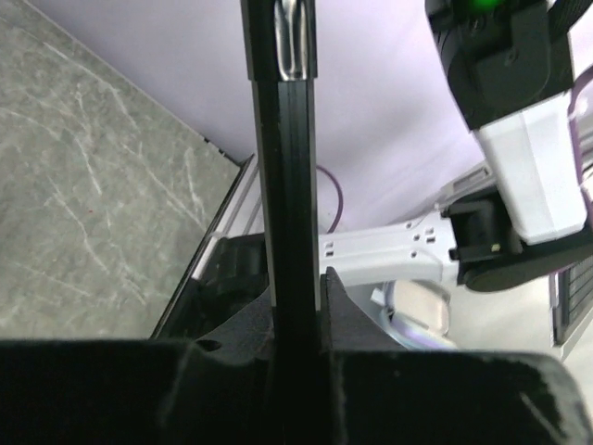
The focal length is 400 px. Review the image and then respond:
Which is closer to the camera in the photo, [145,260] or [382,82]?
[145,260]

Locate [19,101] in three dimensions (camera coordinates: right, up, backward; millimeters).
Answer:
(-331, 145, -506)

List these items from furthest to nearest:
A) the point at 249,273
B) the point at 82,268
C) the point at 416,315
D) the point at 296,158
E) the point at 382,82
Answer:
the point at 416,315 → the point at 382,82 → the point at 82,268 → the point at 249,273 → the point at 296,158

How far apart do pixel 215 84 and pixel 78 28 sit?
0.679 feet

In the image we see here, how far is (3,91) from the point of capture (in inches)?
19.68

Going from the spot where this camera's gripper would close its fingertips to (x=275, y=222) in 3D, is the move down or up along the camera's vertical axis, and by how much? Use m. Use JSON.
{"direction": "up", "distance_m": 0.018}

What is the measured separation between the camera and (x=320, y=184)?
29.02 inches

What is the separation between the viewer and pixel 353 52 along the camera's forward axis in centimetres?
54.9

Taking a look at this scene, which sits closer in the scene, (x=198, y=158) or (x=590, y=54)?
(x=590, y=54)

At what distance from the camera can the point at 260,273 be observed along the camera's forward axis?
43.1 cm

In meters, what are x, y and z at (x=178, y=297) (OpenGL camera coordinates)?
(-0.149, -0.095, -0.523)

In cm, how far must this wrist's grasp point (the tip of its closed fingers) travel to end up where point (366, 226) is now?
66.2

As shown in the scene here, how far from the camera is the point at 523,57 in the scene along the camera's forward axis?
17.5 centimetres

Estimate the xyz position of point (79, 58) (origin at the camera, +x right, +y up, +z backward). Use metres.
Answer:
(-0.304, 0.230, -0.585)

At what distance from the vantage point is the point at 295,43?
64 mm

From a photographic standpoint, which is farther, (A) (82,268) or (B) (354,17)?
(B) (354,17)

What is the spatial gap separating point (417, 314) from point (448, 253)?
0.404 m

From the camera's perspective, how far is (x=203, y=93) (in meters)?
0.647

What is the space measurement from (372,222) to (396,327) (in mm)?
207

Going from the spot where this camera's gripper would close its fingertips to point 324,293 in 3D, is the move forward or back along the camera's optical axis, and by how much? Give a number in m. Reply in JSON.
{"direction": "back", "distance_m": 0.041}

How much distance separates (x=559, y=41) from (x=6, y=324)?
0.495 m

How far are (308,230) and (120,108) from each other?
597mm

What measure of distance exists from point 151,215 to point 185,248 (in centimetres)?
6.3

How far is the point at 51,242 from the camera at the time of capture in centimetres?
46.0

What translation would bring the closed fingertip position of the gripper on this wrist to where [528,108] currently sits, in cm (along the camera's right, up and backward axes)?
(12.3, 8.3, -6.4)

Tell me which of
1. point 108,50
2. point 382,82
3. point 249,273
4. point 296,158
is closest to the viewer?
point 296,158

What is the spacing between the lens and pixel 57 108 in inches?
21.00
